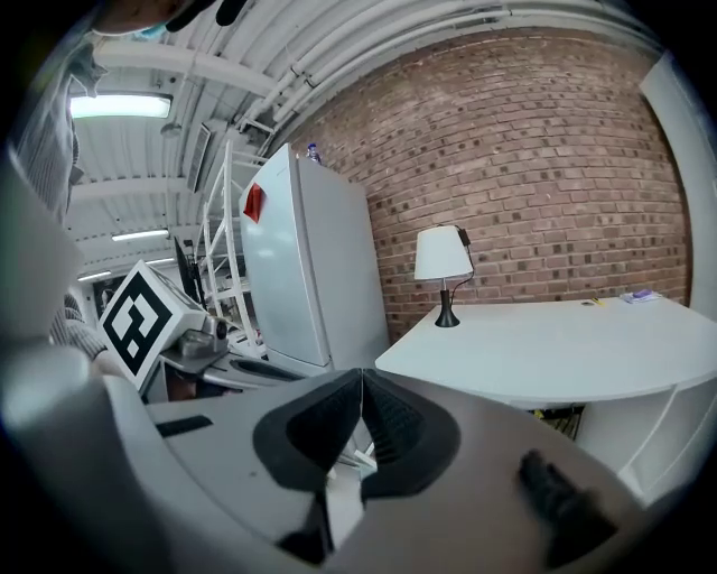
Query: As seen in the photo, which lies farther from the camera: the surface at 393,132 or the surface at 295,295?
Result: The surface at 393,132.
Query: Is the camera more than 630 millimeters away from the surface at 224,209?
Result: Yes.
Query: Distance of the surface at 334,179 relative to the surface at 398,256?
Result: 555 millimeters.
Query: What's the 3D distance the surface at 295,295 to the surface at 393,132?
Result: 1133 millimeters.
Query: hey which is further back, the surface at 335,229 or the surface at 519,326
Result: The surface at 335,229.
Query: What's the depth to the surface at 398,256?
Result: 1009 millimeters.
